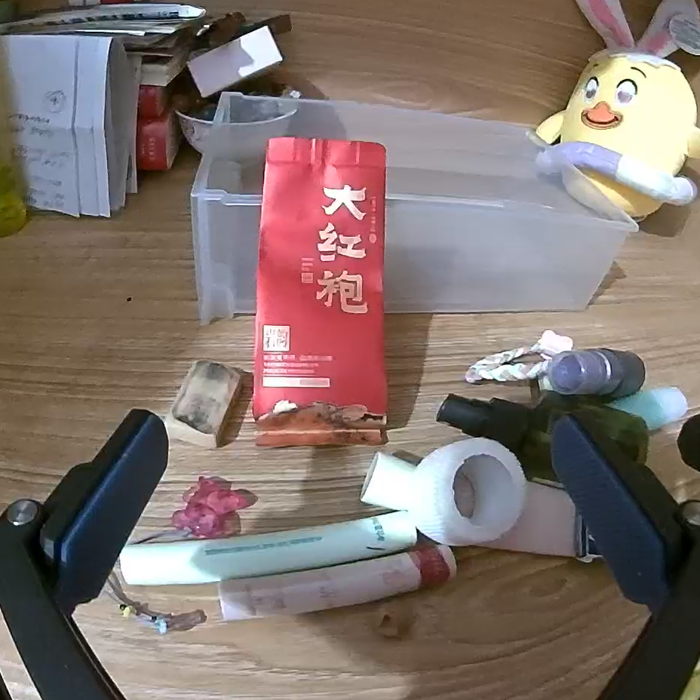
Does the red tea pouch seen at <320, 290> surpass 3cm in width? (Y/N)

Y

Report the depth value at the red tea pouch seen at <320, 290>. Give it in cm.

19.4cm

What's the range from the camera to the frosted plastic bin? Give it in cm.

23.7cm

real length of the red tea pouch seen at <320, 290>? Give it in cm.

13.4cm

